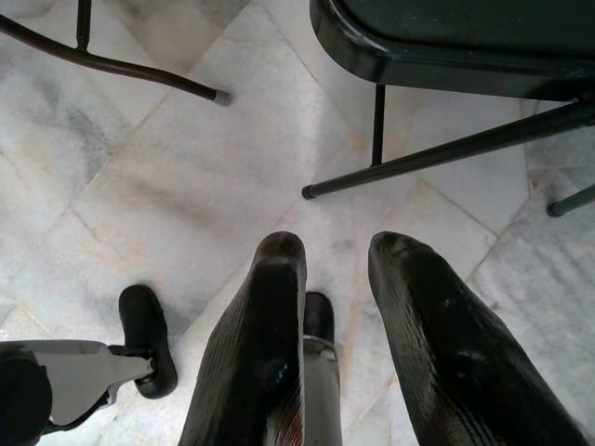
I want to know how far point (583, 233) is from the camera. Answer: Around 0.66 metres
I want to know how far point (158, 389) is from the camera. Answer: Around 0.61 metres
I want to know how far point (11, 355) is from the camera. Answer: Around 0.33 metres
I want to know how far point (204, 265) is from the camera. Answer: Around 0.67 metres
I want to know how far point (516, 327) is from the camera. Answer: Around 0.65 metres
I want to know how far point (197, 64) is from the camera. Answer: Around 0.71 metres
